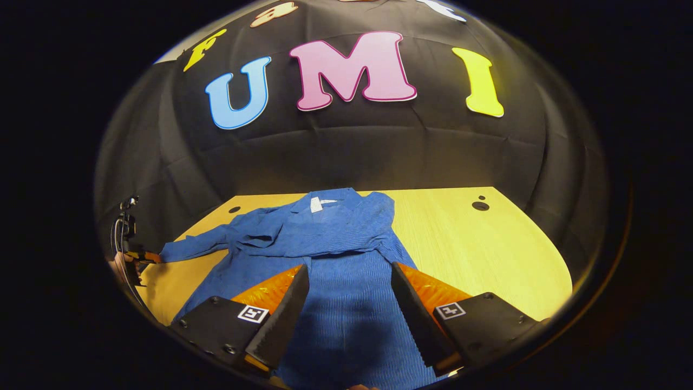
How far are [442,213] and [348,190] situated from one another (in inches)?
11.89

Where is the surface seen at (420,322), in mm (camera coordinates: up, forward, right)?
(-79, 68, 41)

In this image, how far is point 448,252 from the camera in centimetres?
27.8

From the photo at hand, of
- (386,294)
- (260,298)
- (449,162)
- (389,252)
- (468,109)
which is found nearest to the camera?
(260,298)

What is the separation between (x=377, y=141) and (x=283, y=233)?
394 millimetres

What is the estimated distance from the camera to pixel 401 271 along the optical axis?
125 millimetres

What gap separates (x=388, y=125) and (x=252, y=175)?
0.568 metres

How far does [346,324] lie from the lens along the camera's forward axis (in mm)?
171

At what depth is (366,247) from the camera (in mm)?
317

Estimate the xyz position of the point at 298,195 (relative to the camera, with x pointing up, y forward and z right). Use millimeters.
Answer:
(18, 647, -188)

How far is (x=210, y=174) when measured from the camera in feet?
1.957

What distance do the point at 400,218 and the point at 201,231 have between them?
66.1 cm

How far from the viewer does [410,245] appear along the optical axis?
32.1 cm

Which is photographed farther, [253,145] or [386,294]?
[253,145]

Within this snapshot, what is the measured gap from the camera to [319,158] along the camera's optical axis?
0.559m

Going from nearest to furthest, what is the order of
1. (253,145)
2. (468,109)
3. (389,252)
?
(389,252) < (468,109) < (253,145)

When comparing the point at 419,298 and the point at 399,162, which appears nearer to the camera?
the point at 419,298

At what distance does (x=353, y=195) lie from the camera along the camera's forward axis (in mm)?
534

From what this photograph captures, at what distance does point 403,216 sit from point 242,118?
0.654m

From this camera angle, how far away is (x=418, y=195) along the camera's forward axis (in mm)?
517

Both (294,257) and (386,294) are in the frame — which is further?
(294,257)

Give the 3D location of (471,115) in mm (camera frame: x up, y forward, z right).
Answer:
(286, 365, 373)

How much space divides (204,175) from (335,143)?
24.70 inches
